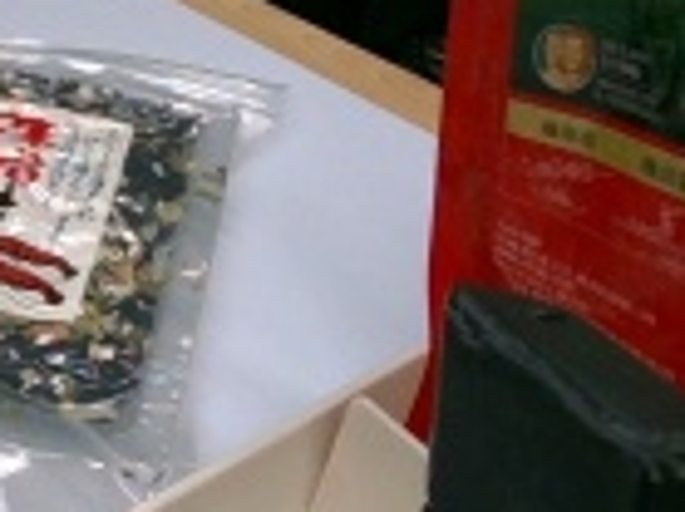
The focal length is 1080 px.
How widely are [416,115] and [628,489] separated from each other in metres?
0.441

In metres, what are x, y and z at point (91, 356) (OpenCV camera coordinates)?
(-0.074, 0.030, 0.309)

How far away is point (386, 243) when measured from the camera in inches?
16.21

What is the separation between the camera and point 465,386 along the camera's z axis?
0.326ft

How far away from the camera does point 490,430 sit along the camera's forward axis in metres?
0.096

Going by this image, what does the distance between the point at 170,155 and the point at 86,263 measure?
7.7cm

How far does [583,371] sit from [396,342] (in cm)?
27.9

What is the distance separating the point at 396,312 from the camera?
0.381 metres

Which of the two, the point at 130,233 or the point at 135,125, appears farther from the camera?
the point at 135,125

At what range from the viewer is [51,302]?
320 millimetres

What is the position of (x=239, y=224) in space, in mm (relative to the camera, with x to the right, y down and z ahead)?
(-39, -12, 399)

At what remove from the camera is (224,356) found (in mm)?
341

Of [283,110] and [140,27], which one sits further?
[140,27]

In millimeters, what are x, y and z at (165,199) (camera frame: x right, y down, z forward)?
(-63, -20, 380)

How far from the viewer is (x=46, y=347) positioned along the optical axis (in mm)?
306

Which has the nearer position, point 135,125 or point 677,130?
point 677,130

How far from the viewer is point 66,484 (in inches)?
11.10

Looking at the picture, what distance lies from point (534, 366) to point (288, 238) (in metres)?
0.311

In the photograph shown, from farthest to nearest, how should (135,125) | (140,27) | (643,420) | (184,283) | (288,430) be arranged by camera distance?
(140,27), (135,125), (184,283), (288,430), (643,420)

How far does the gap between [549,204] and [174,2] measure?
0.333 meters

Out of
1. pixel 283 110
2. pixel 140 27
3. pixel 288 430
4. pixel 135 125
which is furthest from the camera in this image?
pixel 140 27

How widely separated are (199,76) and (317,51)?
0.113 meters

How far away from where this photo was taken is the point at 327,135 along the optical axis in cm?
46.4
